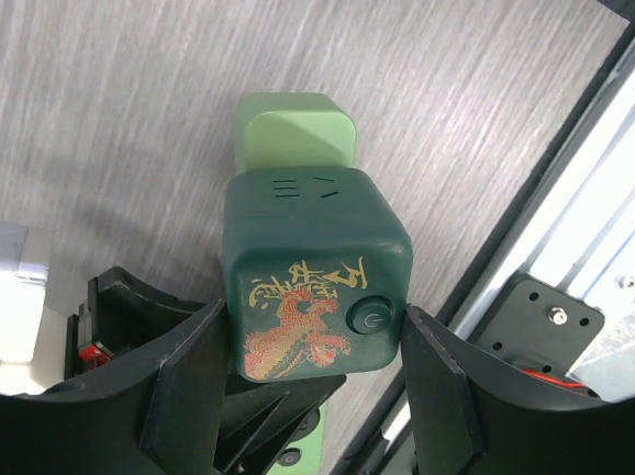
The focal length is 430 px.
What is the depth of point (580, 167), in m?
0.248
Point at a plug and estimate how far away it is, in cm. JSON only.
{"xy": [314, 275], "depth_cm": 12.1}
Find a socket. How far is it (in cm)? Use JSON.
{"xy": [297, 132], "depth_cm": 16.2}
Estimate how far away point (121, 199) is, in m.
0.256
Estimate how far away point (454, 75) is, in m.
0.232
